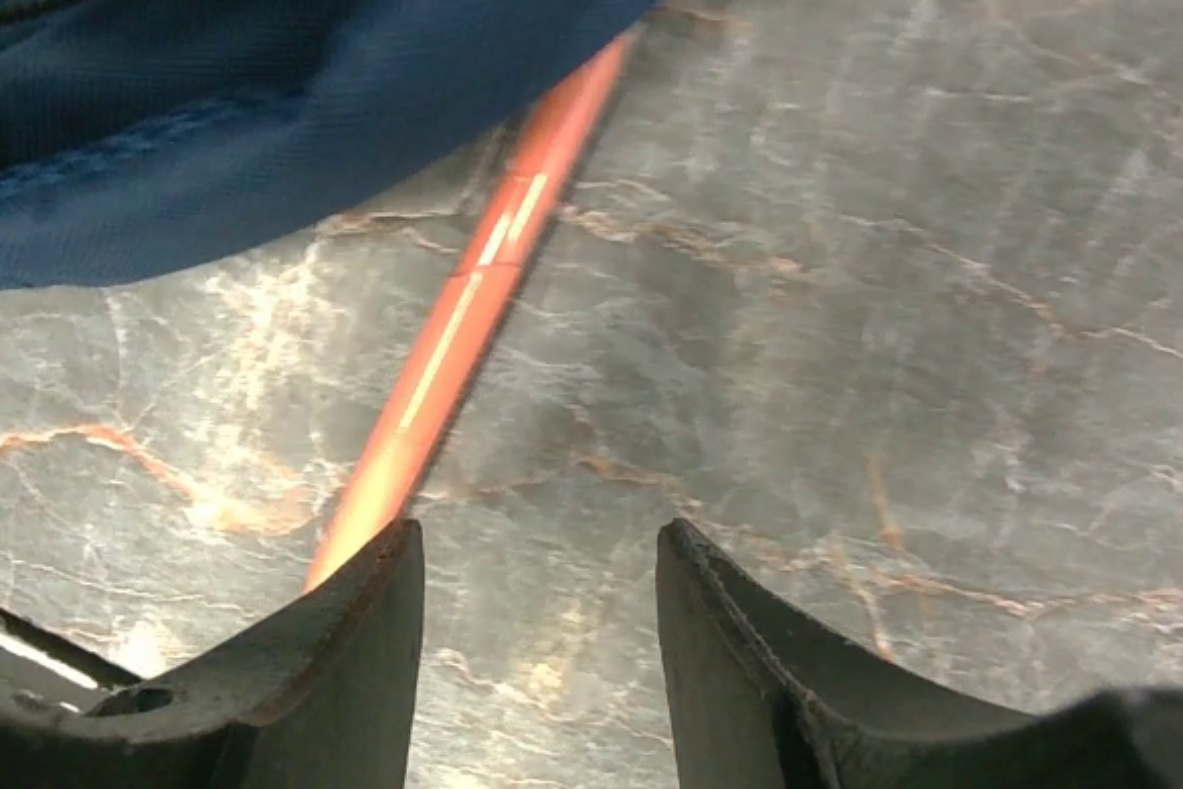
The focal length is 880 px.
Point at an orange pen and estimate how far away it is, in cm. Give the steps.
Pixel: (476, 324)
Edge pixels: (439, 298), (497, 327)
Size in the image = √((497 − 439)² + (327 − 298)²) = 65 px
Real size ≈ 1.2 cm
Distance from the camera = focal length × real size ÷ size in the image = 880 × 1.2 ÷ 65 = 16.2 cm
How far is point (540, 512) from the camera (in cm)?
17.7
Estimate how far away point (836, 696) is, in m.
0.076
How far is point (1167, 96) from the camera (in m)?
0.152
